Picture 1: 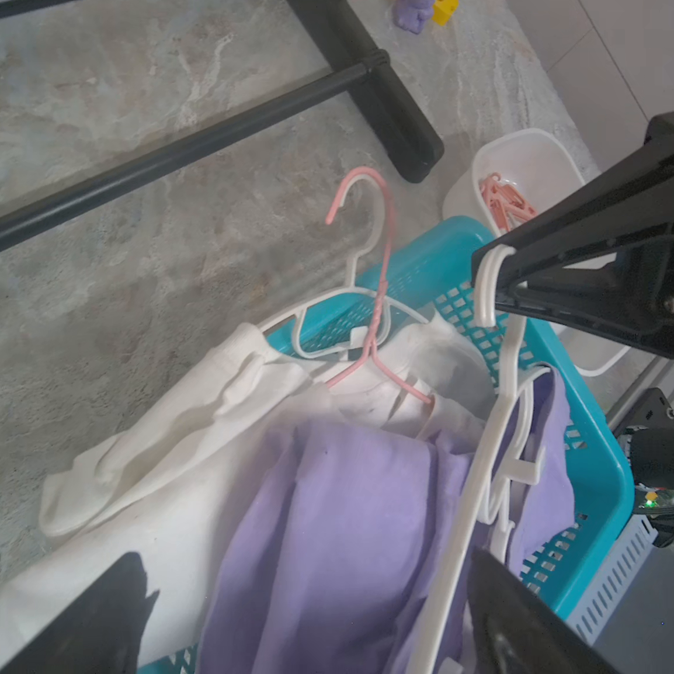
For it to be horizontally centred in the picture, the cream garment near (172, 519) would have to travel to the right.
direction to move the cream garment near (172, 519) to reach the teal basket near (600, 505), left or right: right
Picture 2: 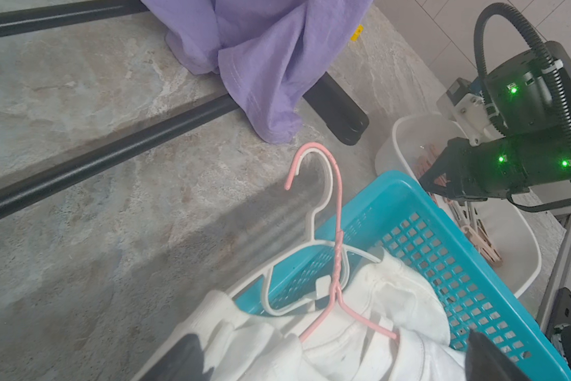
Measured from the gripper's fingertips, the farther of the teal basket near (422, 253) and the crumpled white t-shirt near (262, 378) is the teal basket.
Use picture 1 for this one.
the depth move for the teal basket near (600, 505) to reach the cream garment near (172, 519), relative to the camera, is closer
